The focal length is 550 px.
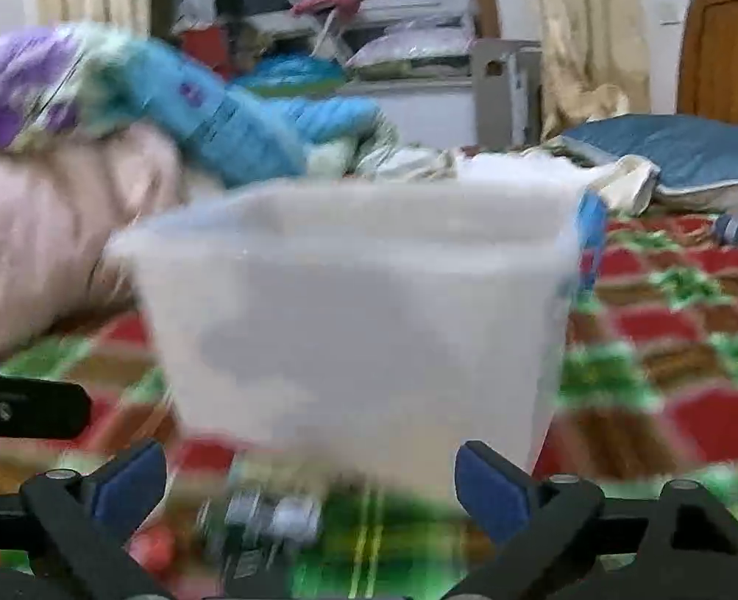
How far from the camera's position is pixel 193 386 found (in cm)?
32.8

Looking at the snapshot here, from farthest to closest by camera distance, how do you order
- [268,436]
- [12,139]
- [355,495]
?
[12,139], [268,436], [355,495]

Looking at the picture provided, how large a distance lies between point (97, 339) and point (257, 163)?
0.289 meters

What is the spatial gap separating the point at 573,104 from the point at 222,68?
4.895ft

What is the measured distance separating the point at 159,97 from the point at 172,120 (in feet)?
0.101

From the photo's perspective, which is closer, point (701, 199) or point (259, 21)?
point (701, 199)

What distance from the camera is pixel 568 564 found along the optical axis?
0.071 meters

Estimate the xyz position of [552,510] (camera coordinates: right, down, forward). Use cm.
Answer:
(3.1, 3.4, 8.1)

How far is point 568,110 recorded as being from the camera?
167.8 cm

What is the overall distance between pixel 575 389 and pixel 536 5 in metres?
1.854

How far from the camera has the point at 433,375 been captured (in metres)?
0.244

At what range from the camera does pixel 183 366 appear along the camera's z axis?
325mm

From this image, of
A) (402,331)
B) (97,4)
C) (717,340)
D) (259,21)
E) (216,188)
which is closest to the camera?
(402,331)

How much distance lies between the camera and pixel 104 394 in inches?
15.42

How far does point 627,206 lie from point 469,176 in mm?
337

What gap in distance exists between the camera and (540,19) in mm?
1746

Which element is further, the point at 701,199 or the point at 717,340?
the point at 701,199

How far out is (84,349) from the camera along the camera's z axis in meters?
0.469

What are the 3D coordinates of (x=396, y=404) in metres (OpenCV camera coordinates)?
(0.013, 0.050, 0.260)

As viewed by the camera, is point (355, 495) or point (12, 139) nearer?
point (355, 495)

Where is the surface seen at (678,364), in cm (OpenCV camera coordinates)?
(23.9, 4.7, 37.1)

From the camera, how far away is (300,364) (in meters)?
0.278

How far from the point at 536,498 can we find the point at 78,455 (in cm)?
32.0
